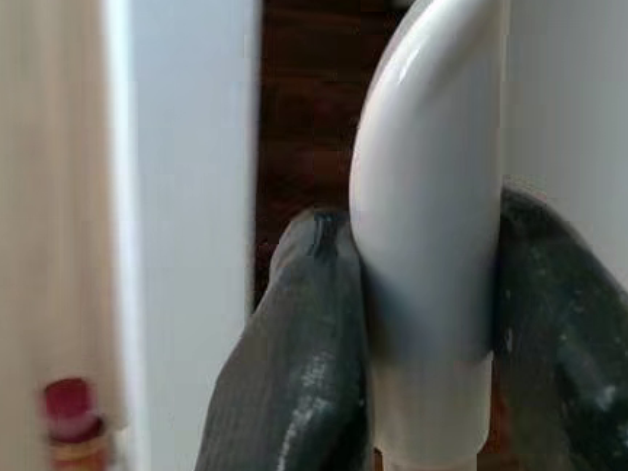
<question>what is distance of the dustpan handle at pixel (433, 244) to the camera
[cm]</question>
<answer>It's roughly 7.5 centimetres from the lens.</answer>
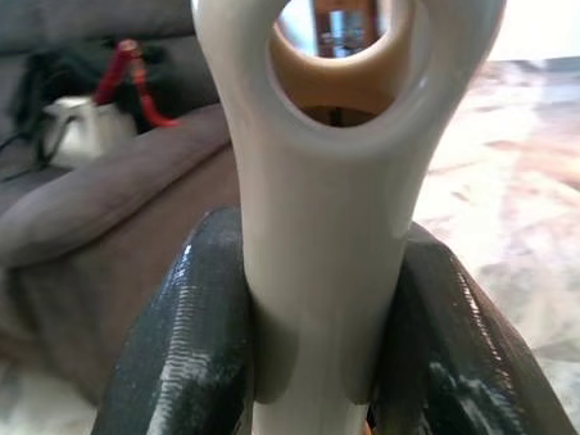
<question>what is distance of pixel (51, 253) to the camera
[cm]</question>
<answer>It's roughly 86.5 centimetres from the lens.</answer>
